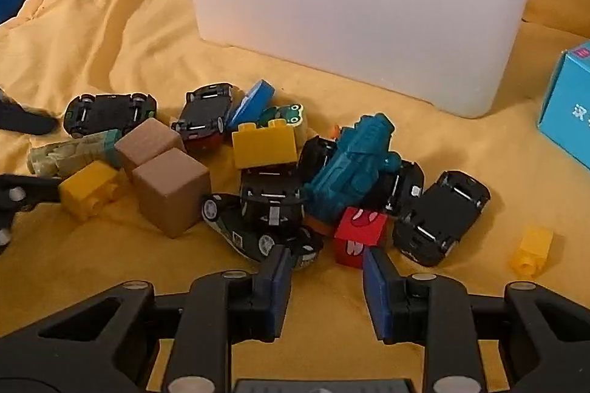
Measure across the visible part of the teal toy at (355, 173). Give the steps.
Actual span ~ 2.5 cm
Edge pixels: (334, 152), (372, 191)
Apparent span = sqrt((372 - 334)**2 + (191 - 152)**2) = 54 px
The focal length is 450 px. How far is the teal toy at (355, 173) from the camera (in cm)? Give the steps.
Depth = focal length * actual span / apparent span = 450 * 2.5 / 54 = 20.8 cm
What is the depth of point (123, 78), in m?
0.301
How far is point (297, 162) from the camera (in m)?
0.223
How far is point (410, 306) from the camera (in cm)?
9.8
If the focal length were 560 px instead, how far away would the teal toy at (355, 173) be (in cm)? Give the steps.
Depth = focal length * actual span / apparent span = 560 * 2.5 / 54 = 25.9 cm
